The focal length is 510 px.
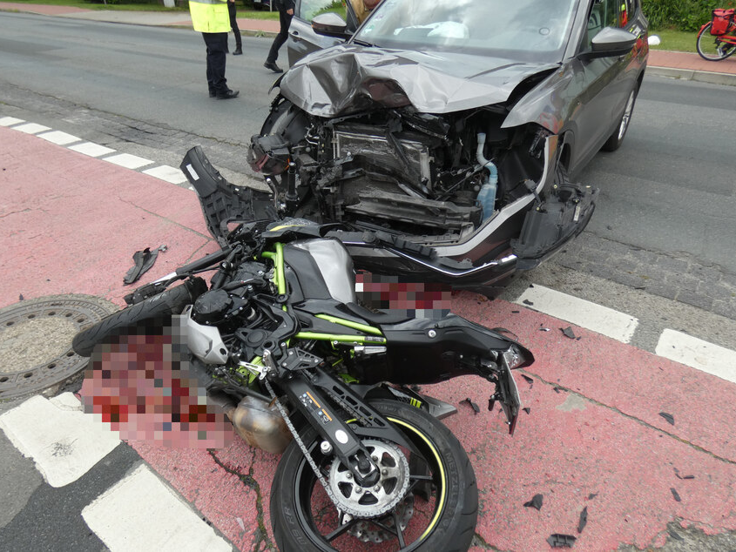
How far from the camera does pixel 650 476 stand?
2589 millimetres

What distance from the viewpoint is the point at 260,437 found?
2353mm

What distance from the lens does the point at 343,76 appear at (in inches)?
150

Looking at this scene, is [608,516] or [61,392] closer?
[608,516]

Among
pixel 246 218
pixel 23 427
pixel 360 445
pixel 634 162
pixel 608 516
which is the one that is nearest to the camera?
pixel 360 445

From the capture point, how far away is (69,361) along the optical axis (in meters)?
3.33

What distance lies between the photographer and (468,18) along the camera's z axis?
4.30 metres

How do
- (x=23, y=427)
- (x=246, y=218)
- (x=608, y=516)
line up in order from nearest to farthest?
(x=608, y=516) → (x=23, y=427) → (x=246, y=218)

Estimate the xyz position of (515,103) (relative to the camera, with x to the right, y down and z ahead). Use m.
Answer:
(1.00, -1.18, 3.46)

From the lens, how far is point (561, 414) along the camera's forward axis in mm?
2936

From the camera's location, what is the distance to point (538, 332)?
3595 mm

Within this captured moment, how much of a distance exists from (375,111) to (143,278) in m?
2.37

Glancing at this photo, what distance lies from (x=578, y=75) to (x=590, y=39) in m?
0.56

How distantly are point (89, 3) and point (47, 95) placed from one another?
24.8 metres

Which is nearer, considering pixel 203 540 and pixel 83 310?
pixel 203 540

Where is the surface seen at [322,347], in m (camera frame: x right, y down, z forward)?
(-0.21, 0.33, 2.31)

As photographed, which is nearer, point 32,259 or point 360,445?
point 360,445

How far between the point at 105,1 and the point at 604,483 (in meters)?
35.6

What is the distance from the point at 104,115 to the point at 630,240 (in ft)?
27.7

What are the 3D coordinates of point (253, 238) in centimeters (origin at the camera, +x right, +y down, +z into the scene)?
(-65, -21, 285)

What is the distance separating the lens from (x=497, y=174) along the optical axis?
3531mm

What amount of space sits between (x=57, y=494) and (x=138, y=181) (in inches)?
175

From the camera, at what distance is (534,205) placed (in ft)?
11.0
